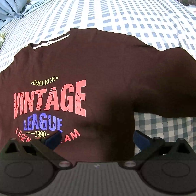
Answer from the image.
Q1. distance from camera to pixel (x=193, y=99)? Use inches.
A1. 7.8 in.

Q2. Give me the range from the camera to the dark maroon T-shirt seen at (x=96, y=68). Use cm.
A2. 28.9 cm.

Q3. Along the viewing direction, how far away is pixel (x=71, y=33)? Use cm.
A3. 36.6 cm.

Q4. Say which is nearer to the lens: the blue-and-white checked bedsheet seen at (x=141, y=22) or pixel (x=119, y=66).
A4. Pixel (x=119, y=66).

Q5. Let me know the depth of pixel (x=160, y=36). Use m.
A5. 0.284 m.

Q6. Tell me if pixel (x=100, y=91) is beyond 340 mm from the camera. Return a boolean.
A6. False

